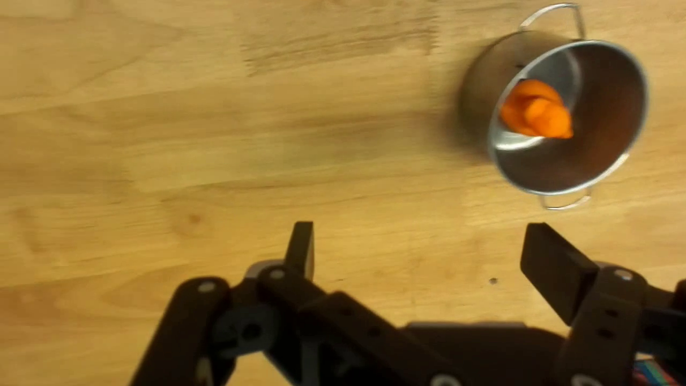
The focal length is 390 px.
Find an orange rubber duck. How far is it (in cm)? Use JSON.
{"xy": [538, 110], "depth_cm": 24.5}
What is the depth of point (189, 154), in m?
0.306
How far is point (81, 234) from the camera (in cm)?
33.8
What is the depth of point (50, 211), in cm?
32.6
